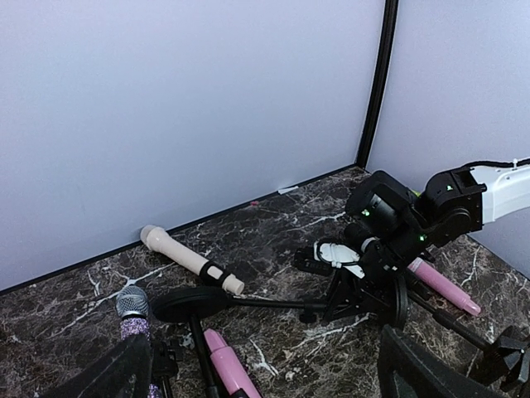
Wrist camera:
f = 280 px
> Find the left/right offset of the black clip relative to the tips of the gripper. Reply in plain English.
7.1 cm left, approximately.
> How far away from the fingertips is the smooth cream plastic microphone? Reply in plain English.
Around 43.0 cm, I'd say.
> How far ahead of your fingertips is the black clip, counting only the way the gripper faces? Reply in plain English.
Estimated 30.0 cm.
